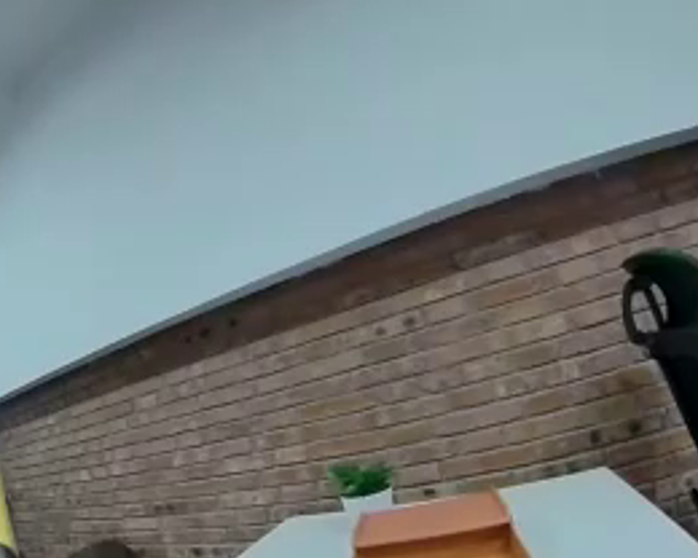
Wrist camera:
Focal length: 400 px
- lens-to-pixel 116,395 distance: 1.40 metres
- pixel 130,132 → pixel 438,122 length: 1.13 metres
- pixel 438,122 distance from viewpoint: 1.13 metres
- measured depth of pixel 130,132: 1.45 metres
